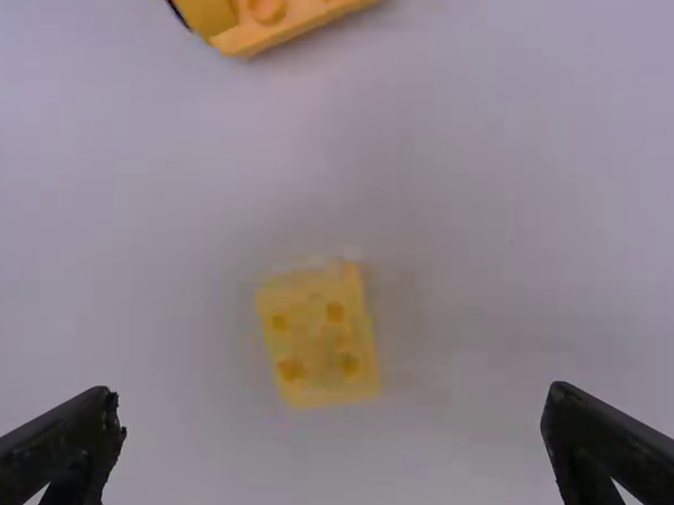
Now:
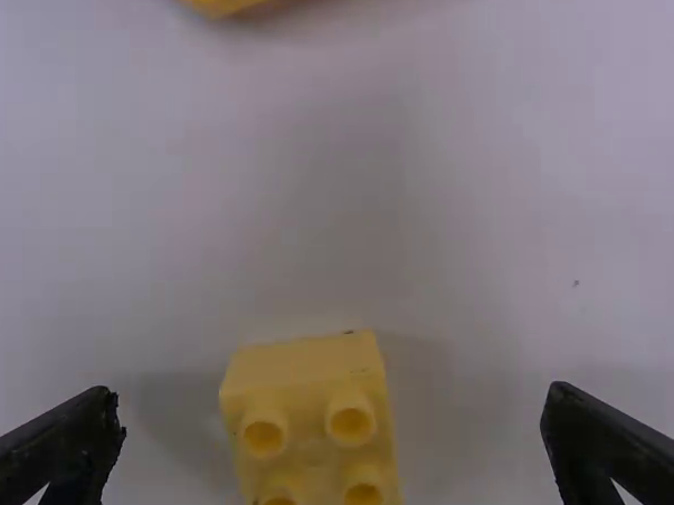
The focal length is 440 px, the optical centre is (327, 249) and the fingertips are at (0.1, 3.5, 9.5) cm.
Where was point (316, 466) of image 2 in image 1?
[315, 349]
